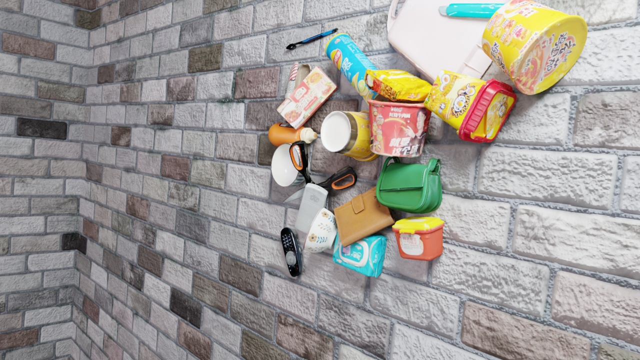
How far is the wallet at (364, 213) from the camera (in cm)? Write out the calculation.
Edges: (338, 232), (389, 209)
Actual size ≈ 12.7 cm
Apparent size = √((389 − 338)² + (232 − 209)²) = 56 px
Focal length ≈ 460 px
Depth = focal length × actual size / apparent size = 460 × 12.7 / 56 = 104.3 cm
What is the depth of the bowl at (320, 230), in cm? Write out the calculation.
Edges: (328, 210), (312, 252)
Actual size ≈ 11.2 cm
Apparent size = √((328 − 312)² + (252 − 210)²) = 45 px
Depth = focal length × actual size / apparent size = 460 × 11.2 / 45 = 114.5 cm
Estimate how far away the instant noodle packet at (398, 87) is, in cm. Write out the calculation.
Edges: (366, 84), (431, 86)
Actual size ≈ 13.4 cm
Apparent size = √((431 − 366)² + (86 − 84)²) = 65 px
Depth = focal length × actual size / apparent size = 460 × 13.4 / 65 = 94.8 cm
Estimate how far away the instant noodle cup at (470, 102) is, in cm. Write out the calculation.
Edges: (432, 85), (505, 122)
Actual size ≈ 15.0 cm
Apparent size = √((505 − 432)² + (122 − 85)²) = 82 px
Depth = focal length × actual size / apparent size = 460 × 15.0 / 82 = 84.1 cm
